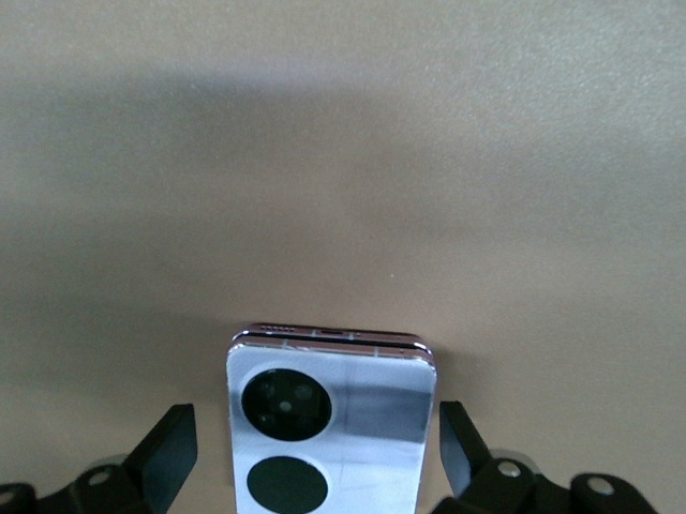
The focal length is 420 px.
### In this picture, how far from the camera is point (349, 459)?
roughly 0.150 metres

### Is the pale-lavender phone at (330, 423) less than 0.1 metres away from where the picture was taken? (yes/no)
no

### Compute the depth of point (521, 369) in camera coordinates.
roughly 0.153 metres

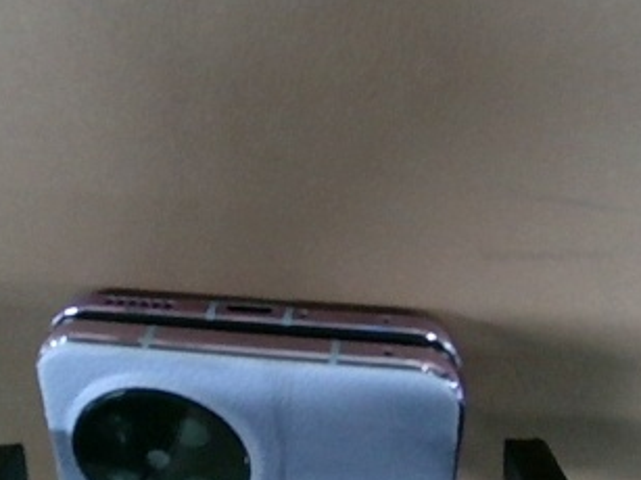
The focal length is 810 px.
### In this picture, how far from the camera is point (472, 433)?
roughly 0.158 metres

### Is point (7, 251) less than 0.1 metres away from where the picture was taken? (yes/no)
no

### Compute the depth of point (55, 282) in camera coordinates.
roughly 0.152 metres

